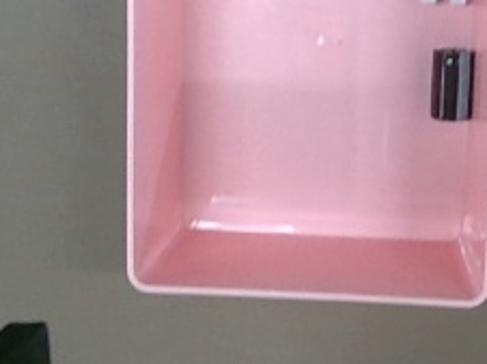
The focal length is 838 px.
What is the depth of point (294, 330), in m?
0.658
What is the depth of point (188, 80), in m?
0.638
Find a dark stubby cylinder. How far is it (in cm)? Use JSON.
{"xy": [451, 83], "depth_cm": 61.8}
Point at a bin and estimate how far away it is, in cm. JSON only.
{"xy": [162, 52], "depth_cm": 59.7}
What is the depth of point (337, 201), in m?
0.645
